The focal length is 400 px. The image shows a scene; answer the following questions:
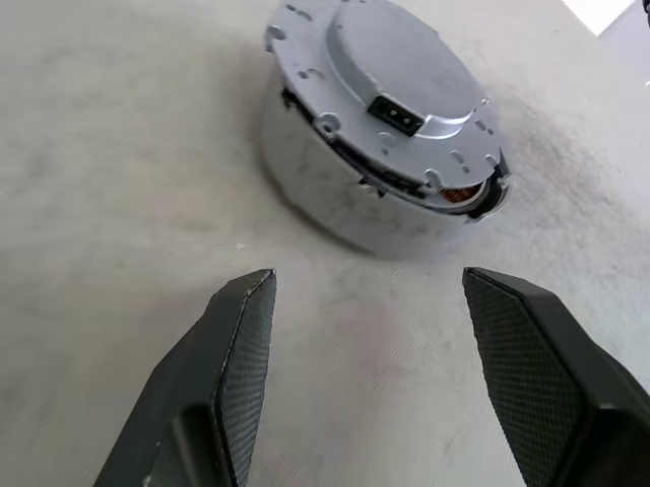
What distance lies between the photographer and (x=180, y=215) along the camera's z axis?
11.9 centimetres

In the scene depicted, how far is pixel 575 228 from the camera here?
0.224 metres

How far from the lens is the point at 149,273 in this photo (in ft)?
0.348

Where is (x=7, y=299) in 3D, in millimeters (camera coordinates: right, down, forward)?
(-72, 12, 89)

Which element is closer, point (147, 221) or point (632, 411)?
point (632, 411)

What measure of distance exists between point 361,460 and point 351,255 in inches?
2.53

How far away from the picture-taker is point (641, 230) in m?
0.262

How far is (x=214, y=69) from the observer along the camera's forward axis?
0.156 meters

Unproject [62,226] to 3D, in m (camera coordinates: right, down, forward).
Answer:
(-0.069, -0.005, 0.103)

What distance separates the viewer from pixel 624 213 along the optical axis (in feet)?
0.862

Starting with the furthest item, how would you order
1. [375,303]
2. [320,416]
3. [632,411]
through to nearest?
[375,303] → [320,416] → [632,411]

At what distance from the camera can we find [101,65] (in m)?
0.135

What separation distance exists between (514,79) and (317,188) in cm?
24.6

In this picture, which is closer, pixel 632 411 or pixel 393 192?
pixel 632 411

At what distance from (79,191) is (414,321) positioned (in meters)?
0.111

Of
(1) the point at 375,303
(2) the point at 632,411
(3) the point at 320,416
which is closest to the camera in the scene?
(2) the point at 632,411

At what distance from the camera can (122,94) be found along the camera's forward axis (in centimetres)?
13.3

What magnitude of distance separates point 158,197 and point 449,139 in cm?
9.7

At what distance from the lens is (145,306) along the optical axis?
0.330 ft

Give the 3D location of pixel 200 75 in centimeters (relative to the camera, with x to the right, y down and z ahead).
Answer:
(-4.8, -6.6, 15.2)

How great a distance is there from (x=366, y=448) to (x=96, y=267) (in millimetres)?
85

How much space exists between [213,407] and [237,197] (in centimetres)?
8.4

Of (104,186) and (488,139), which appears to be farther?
(488,139)
